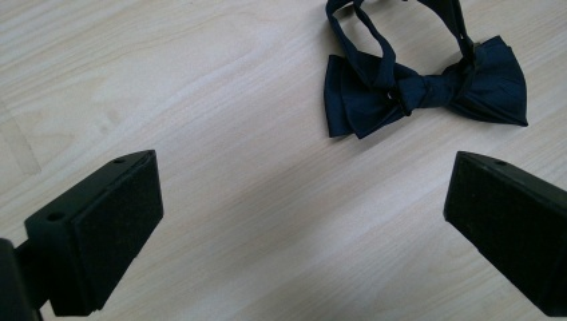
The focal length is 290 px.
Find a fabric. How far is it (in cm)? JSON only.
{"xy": [375, 90], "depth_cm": 14.9}
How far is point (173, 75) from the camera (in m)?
0.166
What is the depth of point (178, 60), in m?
0.168
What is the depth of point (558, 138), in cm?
17.1
